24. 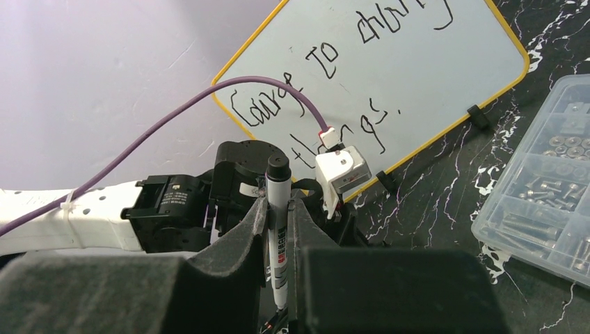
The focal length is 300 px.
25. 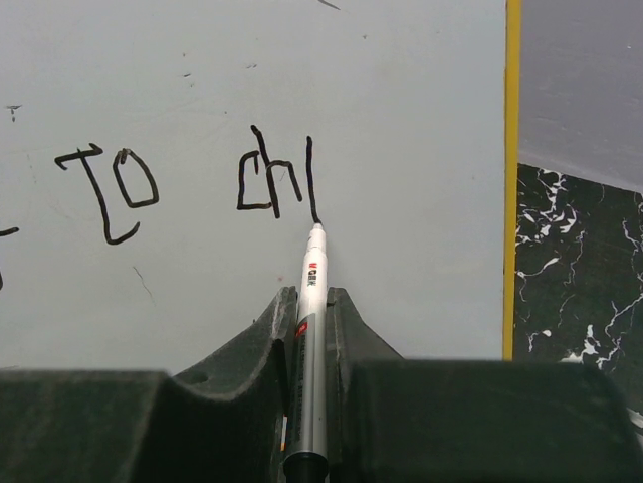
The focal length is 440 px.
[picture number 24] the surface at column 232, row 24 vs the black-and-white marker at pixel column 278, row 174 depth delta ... 0.68 m
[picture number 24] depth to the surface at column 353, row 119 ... 0.43 m
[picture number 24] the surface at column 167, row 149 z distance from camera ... 0.74 m
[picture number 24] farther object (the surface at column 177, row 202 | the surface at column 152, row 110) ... the surface at column 152, row 110
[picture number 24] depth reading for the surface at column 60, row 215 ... 0.30 m
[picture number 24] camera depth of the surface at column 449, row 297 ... 0.03 m
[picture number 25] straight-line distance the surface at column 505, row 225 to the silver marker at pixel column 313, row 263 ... 0.10 m
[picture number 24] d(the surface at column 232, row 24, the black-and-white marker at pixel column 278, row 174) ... 0.80 m
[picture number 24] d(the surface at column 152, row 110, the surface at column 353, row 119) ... 0.51 m
